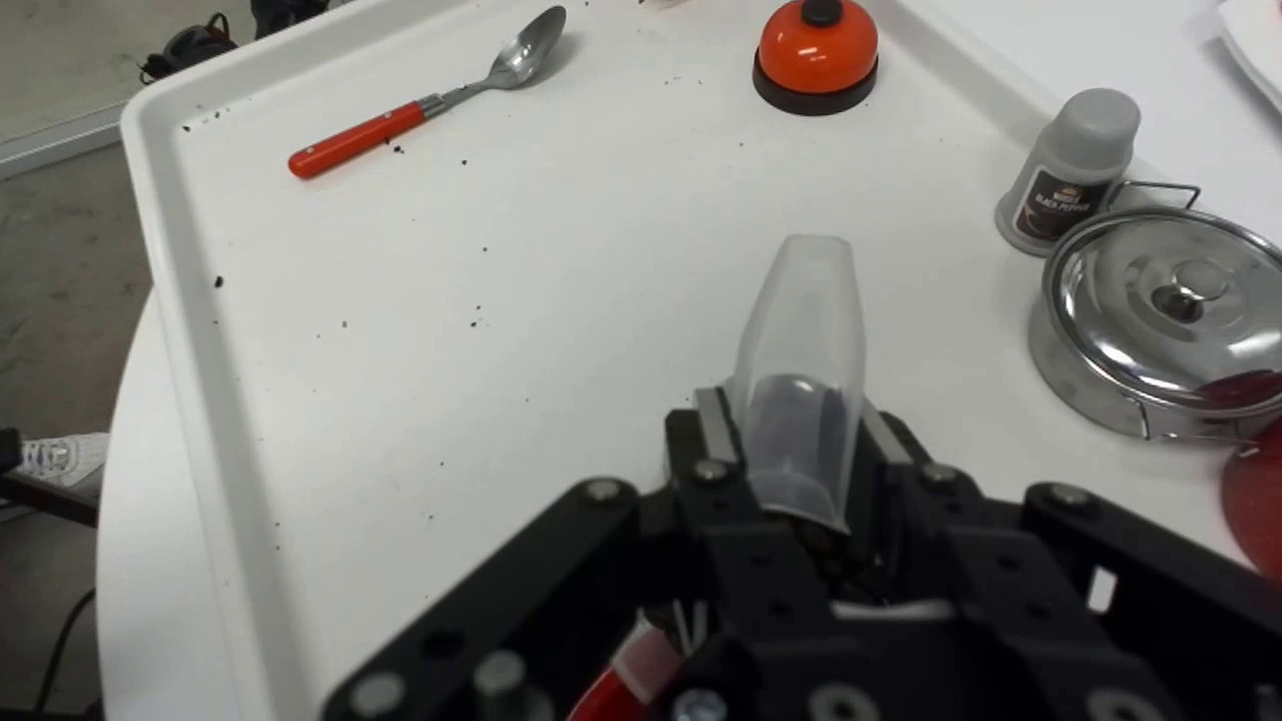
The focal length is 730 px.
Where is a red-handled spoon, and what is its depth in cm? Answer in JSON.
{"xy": [371, 129], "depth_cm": 44.0}
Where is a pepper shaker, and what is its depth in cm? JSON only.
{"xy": [1073, 164], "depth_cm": 31.2}
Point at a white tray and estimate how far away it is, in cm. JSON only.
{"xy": [349, 422], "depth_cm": 36.1}
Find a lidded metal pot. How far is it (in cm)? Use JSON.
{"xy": [1161, 298], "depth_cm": 29.2}
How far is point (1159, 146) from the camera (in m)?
0.380
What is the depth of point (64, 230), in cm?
155.1
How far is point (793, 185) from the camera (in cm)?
39.3
